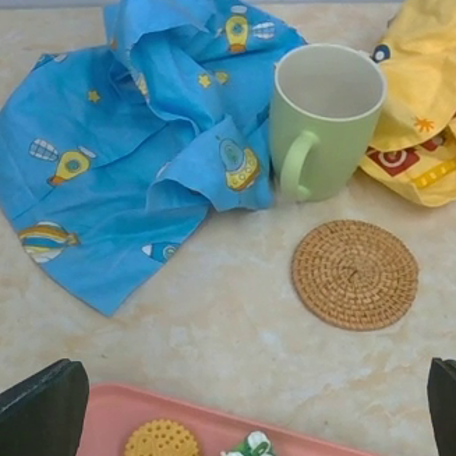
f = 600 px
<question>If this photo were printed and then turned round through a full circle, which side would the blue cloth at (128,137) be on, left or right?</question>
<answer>left</answer>
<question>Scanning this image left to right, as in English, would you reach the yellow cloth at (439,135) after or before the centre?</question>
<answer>after</answer>
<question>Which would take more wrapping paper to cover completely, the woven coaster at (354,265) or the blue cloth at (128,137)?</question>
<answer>the blue cloth</answer>
